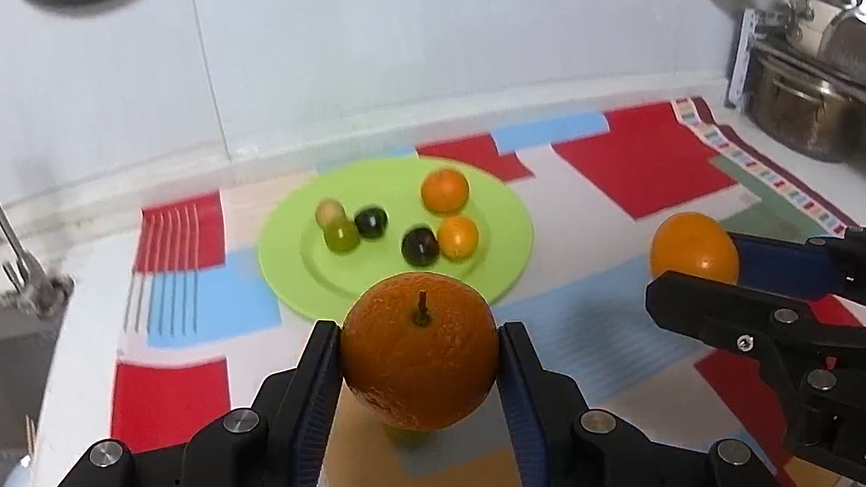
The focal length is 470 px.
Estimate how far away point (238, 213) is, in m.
0.418
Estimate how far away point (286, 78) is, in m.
0.417
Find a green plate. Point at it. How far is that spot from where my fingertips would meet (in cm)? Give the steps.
Where the fingertips would meet: at (417, 336), depth ≈ 13.1 cm
Green plate: at (315, 280), depth ≈ 33.7 cm
Ahead = object depth − fingertip depth = 33.7 − 13.1 = 20.6 cm
Right of the fingertips ≈ -7.5 cm
Down from the fingertips ≈ 1.4 cm
Straight-line distance = √(ahead² + right² + down²) = √(20.6² + (-7.5)² + 1.4²) = 22.0 cm
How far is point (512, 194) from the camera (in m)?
0.399
